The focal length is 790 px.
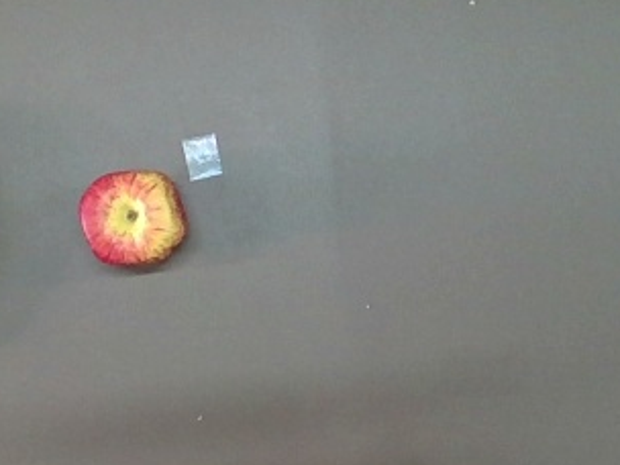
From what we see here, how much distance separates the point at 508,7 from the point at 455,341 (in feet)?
0.775

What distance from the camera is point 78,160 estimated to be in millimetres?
563

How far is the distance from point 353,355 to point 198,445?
0.432 ft

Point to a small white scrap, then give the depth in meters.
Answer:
[204,156], 0.571 meters

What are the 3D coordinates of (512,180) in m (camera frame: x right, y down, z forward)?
(0.141, -0.035, 0.591)

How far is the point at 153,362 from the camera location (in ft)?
1.856

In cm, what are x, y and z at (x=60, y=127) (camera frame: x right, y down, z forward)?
(-18.0, -7.6, 56.3)

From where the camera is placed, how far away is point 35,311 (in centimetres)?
55.8

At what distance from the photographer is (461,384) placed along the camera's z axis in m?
0.586

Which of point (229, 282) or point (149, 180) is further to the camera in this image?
point (229, 282)

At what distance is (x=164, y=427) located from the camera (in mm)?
565

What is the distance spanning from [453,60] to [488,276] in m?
0.154

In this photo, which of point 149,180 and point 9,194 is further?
point 9,194

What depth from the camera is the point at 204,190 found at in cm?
57.1

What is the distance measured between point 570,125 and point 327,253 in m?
0.191

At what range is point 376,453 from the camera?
58.0cm

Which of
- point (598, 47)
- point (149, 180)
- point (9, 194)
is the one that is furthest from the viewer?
point (598, 47)

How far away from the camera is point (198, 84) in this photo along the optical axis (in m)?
0.572
